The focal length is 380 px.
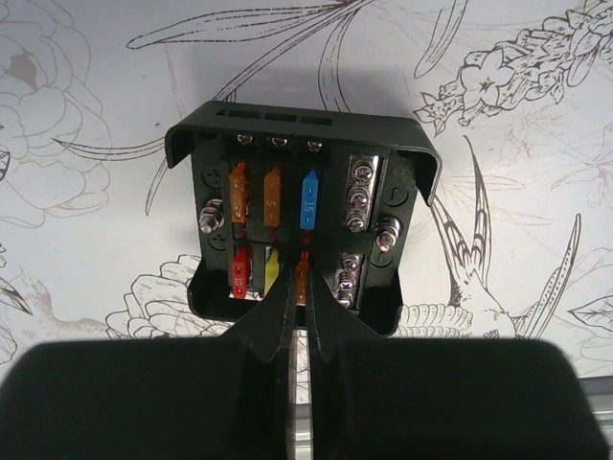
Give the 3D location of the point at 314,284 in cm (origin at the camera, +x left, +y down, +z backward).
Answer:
(-0.2, 1.7, -12.2)

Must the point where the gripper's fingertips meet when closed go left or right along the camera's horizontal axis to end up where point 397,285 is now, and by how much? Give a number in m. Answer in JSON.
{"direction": "right", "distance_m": 0.045}

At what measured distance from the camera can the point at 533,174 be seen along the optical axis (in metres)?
0.149

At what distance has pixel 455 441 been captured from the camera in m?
0.029

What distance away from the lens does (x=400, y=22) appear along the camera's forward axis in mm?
124

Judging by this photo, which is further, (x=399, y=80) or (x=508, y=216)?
(x=508, y=216)

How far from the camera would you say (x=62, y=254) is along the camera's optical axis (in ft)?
0.636

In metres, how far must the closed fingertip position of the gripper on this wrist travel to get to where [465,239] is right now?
0.081

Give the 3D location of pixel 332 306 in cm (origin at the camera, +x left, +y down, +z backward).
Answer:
(-0.7, 2.0, -10.1)

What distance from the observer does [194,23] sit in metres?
0.130

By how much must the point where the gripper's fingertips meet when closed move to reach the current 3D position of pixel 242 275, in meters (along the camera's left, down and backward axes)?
(0.020, 0.000, -0.005)

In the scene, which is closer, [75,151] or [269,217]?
[269,217]

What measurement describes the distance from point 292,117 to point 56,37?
0.092m

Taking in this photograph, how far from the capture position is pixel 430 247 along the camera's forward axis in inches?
6.77

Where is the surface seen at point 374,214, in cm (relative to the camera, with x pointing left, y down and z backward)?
(-2.5, -0.6, -13.9)

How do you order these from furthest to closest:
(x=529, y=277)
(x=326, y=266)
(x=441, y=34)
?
(x=529, y=277), (x=326, y=266), (x=441, y=34)

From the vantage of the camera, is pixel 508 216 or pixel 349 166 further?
pixel 508 216

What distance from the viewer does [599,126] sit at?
0.137 m

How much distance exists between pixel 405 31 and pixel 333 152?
1.89 inches

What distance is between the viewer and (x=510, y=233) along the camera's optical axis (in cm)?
16.4

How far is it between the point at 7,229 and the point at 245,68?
5.95 inches

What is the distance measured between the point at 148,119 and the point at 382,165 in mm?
95

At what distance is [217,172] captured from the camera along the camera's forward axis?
0.144m

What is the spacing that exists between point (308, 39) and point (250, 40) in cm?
2.1

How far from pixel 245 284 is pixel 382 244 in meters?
0.059

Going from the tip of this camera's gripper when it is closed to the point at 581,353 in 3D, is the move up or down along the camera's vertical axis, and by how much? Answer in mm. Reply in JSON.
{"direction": "down", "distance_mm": 48}

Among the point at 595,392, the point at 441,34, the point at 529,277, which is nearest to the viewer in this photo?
the point at 441,34
